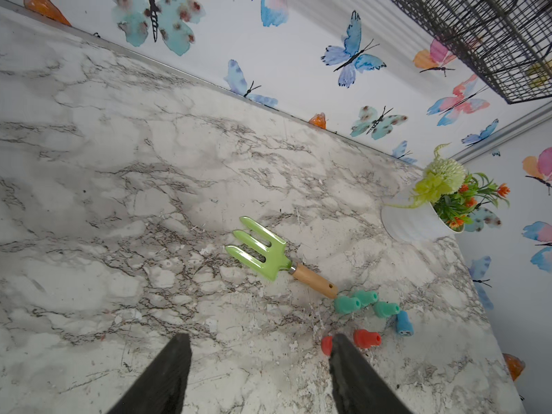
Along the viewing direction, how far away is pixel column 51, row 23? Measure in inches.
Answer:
13.0 inches
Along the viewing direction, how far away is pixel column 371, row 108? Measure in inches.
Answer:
23.6 inches
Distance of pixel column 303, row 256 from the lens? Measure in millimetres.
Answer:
407 millimetres
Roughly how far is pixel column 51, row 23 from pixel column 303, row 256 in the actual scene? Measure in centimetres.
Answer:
52.4 centimetres
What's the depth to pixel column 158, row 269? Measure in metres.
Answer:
0.279 metres
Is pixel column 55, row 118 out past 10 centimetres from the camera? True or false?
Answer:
true
